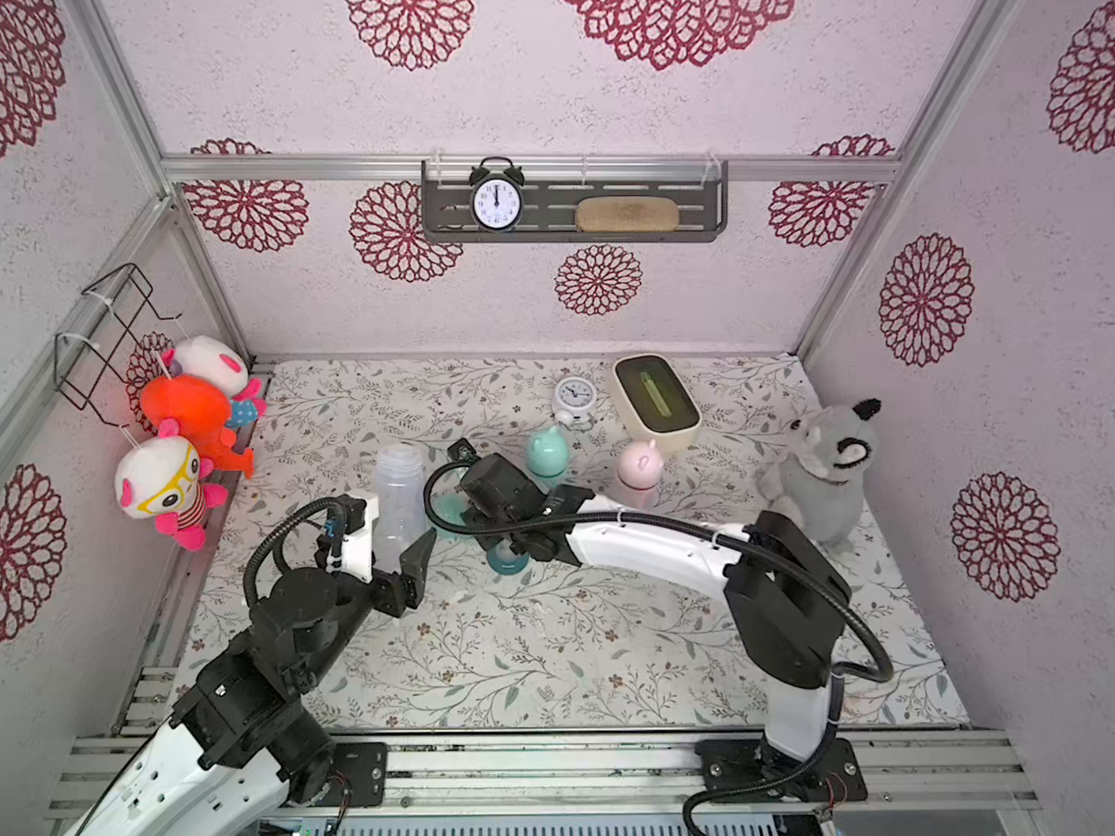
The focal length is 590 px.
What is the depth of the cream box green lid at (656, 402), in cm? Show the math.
Real size ≈ 15.2 cm
Endpoints: (613, 402), (698, 402)
Apparent size = 698 - 613 = 85 px
Depth = focal length × real size / apparent size = 590 × 15.2 / 85 = 105.5 cm
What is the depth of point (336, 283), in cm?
113.7
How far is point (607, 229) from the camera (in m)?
0.913
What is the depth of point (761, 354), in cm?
125.1
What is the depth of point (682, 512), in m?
1.030
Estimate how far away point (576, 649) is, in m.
0.863
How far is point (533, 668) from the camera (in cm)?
84.4
